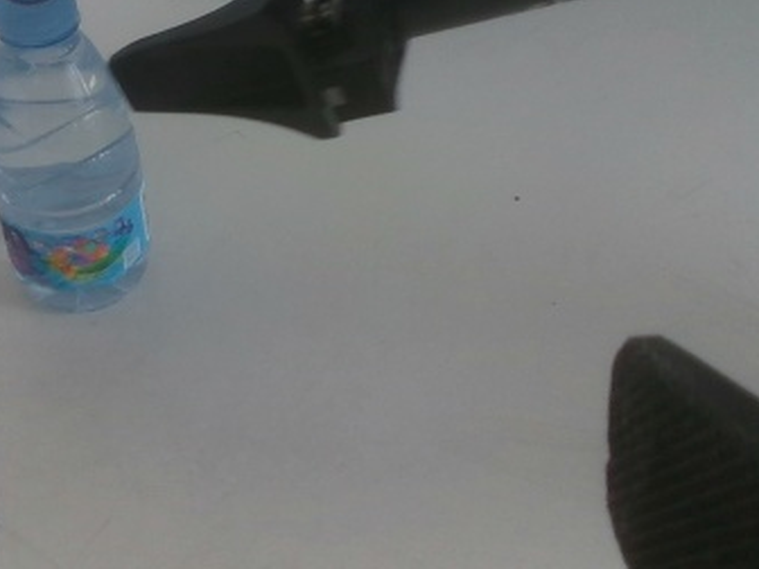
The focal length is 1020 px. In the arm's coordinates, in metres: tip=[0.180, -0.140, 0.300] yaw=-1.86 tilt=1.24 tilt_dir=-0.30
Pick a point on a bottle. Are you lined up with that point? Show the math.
Bottle: at (62, 163)
Where the gripper would land if lowered straight down: below the image
Gap right in the image: about -0.088 m
Gap up in the image: about 0.248 m
Image right, in the arm's axes = (cos(yaw), sin(yaw)) = (cos(-1.86), sin(-1.86)) = (-0.285, -0.958)
Image up, in the arm's axes = (-sin(yaw), cos(yaw)) = (0.958, -0.285)
Move = gap right * image right + gap up * image up = -0.088 * (-0.285, -0.958) + 0.248 * (0.958, -0.285) = (0.263, 0.014) m
Target = tip + move = (0.180, -0.140) + (0.263, 0.014) = (0.443, -0.126) m
Distance to move = sqrt(0.263^2 + 0.014^2) = 0.263 m
Lined up (within 0.02 m)? 0.263 >= 0.02, so no
